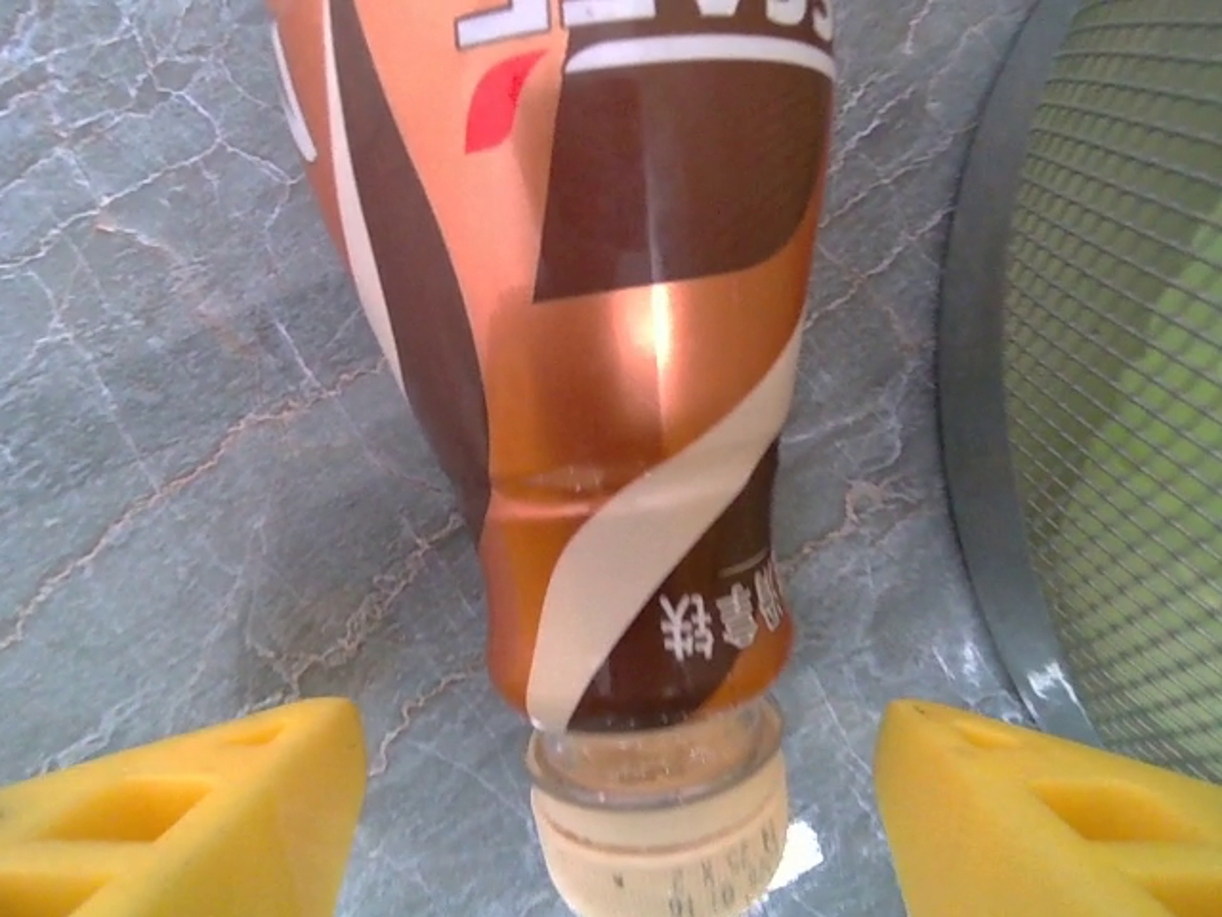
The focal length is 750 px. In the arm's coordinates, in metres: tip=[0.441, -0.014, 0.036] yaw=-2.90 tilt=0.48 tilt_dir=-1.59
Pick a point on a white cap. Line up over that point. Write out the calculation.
White cap: pixel (701, 858)
Going straight down, the gripper lands at: (621, 733)
Gap right in the image: about 0.007 m
Gap up in the image: about -0.010 m
Image right, in the arm's axes = (cos(yaw), sin(yaw)) = (cos(-2.90), sin(-2.90)) = (-0.971, -0.239)
Image up, in the arm's axes = (-sin(yaw), cos(yaw)) = (0.239, -0.971)
Move = gap right * image right + gap up * image up = 0.007 * (-0.971, -0.239) + (-0.010) * (0.239, -0.971) = (-0.009, 0.008) m
New position = tip + move = (0.441, -0.014) + (-0.009, 0.008) = (0.432, -0.006) m
Length of the move = sqrt((-0.009)^2 + 0.008^2) = 0.012 m
Already lined up (within 0.02 m)? 0.012 < 0.02, so yes
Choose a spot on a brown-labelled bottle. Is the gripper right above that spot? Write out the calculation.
Brown-labelled bottle: pixel (569, 190)
Going straight down, the gripper lands at: (621, 733)
Gap right in the image: about -0.009 m
Gap up in the image: about 0.055 m
Image right, in the arm's axes = (cos(yaw), sin(yaw)) = (cos(-2.90), sin(-2.90)) = (-0.971, -0.239)
Image up, in the arm's axes = (-sin(yaw), cos(yaw)) = (0.239, -0.971)
Move = gap right * image right + gap up * image up = -0.009 * (-0.971, -0.239) + 0.055 * (0.239, -0.971) = (0.022, -0.051) m
New position = tip + move = (0.441, -0.014) + (0.022, -0.051) = (0.463, -0.065) m
Length of the move = sqrt(0.022^2 + (-0.051)^2) = 0.056 m
Lined up (within 0.02 m)? 0.056 >= 0.02, so no
